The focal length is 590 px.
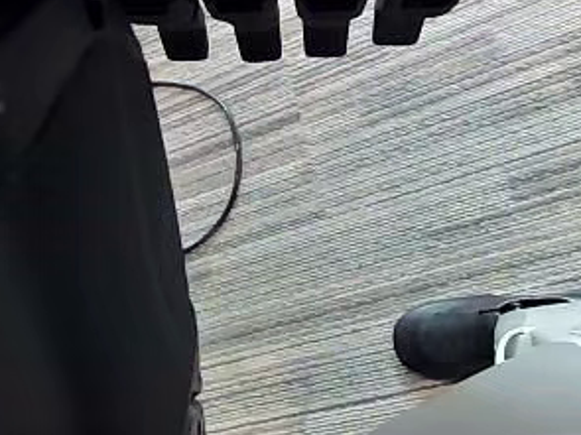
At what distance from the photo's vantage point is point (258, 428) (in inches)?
24.22

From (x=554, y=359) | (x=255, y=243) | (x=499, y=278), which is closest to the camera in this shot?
(x=554, y=359)

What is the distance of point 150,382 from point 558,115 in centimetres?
56.0

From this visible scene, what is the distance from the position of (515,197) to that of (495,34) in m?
0.163

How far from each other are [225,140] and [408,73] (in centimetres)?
21.6

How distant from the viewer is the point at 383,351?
0.580m

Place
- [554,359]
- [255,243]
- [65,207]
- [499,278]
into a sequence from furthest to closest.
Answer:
[255,243] → [499,278] → [554,359] → [65,207]

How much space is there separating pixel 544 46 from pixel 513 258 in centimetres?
20.3

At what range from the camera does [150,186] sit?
63 millimetres

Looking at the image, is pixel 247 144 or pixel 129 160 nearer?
pixel 129 160

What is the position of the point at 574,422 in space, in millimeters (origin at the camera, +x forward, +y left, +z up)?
(147, -65, -46)

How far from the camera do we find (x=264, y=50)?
12.0 cm

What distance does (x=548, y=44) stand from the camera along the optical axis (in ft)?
1.828

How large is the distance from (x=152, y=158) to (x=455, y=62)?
569mm

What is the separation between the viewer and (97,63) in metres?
0.056

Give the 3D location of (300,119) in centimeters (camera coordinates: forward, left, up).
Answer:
(63.8, -1.0, 10.7)

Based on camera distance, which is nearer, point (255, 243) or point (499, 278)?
point (499, 278)

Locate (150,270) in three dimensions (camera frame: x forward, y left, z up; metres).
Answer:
(0.063, 0.015, -0.006)

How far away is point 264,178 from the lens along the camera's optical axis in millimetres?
645

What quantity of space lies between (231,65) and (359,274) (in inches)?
11.15

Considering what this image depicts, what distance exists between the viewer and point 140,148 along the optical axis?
6.1 centimetres

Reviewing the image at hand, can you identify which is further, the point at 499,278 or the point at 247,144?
the point at 247,144

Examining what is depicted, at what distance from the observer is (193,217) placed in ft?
2.209
